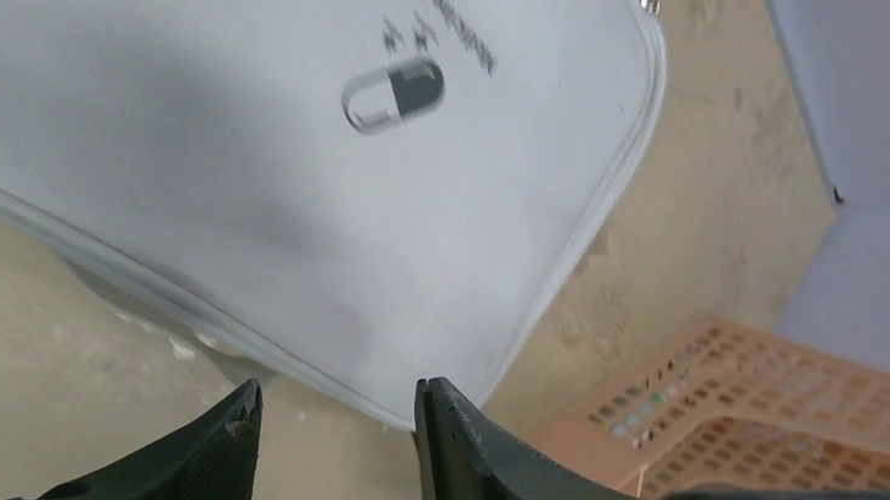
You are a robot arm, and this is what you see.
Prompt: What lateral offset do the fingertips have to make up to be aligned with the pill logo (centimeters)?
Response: Right: 1.2 centimeters.

